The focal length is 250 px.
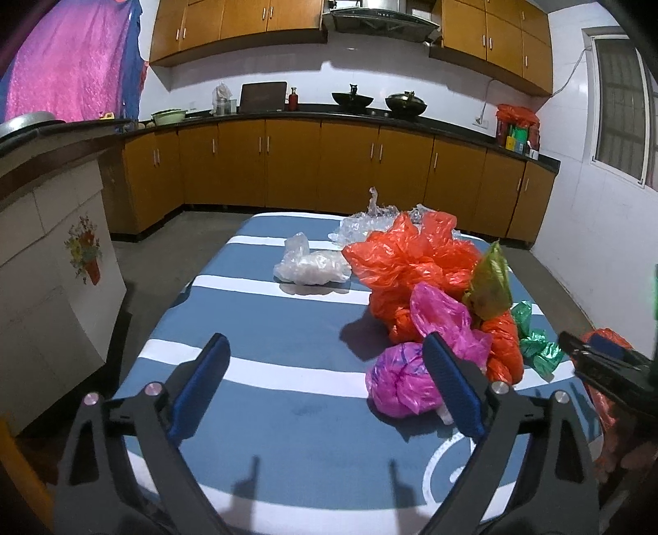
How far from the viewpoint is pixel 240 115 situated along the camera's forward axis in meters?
1.426

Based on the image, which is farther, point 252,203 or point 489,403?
point 252,203

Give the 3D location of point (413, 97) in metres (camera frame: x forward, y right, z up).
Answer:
(1.391, 0.600, 1.203)

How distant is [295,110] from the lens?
1796 mm

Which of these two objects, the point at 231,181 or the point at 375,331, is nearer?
the point at 375,331

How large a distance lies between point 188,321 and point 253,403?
13.5cm

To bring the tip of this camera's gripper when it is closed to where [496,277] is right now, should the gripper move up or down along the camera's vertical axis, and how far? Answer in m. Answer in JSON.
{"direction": "up", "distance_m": 0.029}

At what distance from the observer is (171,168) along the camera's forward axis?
5.047ft

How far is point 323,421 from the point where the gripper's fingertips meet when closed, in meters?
0.104

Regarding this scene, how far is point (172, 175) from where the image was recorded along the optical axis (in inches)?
62.04

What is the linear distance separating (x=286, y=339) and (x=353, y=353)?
7.2 cm

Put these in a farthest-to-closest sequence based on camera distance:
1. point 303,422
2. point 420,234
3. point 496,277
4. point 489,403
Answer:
point 420,234 > point 303,422 > point 496,277 > point 489,403

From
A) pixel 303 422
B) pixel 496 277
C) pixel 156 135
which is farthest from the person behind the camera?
pixel 156 135

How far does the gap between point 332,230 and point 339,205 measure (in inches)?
50.56

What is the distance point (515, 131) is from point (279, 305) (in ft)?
7.829

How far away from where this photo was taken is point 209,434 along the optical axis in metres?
0.156

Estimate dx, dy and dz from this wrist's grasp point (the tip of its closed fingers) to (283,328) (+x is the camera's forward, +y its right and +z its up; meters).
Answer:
(0.139, -0.048, -0.030)

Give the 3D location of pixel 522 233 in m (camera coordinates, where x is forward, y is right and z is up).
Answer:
(1.622, 1.611, 0.301)

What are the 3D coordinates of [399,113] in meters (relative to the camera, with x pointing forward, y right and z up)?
(1.530, 0.516, 1.133)

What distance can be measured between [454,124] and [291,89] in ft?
4.672

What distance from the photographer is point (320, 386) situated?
0.212 meters

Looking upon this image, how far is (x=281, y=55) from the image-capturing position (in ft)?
5.118

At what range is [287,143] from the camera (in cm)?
151.6

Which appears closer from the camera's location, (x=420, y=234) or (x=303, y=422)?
(x=303, y=422)

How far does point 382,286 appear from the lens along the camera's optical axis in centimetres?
21.9

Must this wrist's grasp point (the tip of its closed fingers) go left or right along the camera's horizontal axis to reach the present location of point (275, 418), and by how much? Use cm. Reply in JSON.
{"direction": "left", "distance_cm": 4.3}

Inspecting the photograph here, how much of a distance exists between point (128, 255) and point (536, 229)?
310.7 centimetres
